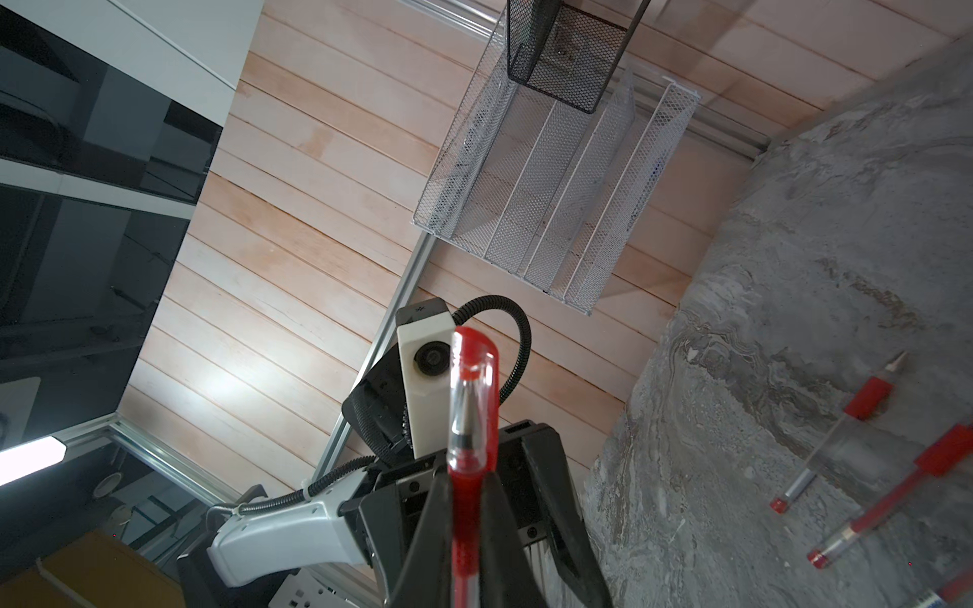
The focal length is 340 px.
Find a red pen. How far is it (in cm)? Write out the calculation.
Location: (464, 450)
Edges: (447, 466), (495, 469)
Size in the image = √((495 - 447)² + (469 - 466)²) = 48 px
Actual size ≈ 1.1 cm
Distance = focal length × actual size / size in the image = 340 × 1.1 / 48 = 7.8 cm
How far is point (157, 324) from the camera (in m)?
0.760
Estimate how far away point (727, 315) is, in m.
0.419
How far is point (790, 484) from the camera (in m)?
0.263
